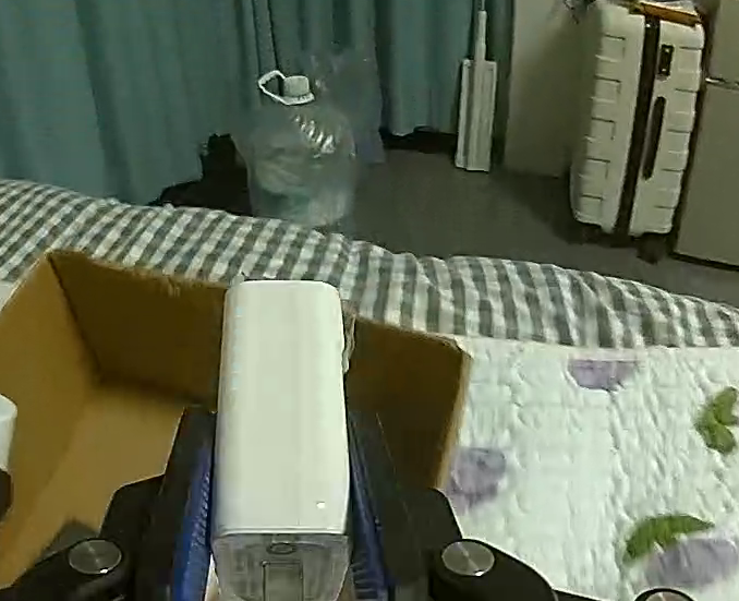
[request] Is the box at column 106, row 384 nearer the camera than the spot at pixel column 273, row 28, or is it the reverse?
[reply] box at column 106, row 384
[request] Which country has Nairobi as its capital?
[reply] Kenya
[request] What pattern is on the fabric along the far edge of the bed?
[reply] It has a grey and white checked pattern.
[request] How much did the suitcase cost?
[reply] Can't tell from the photo.
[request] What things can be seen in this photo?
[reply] A gripper holding a white object, an open box, bedding, a large clear bottle, curtains and a suitcase are in view.
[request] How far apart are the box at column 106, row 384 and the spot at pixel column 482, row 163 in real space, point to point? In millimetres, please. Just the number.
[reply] 1898
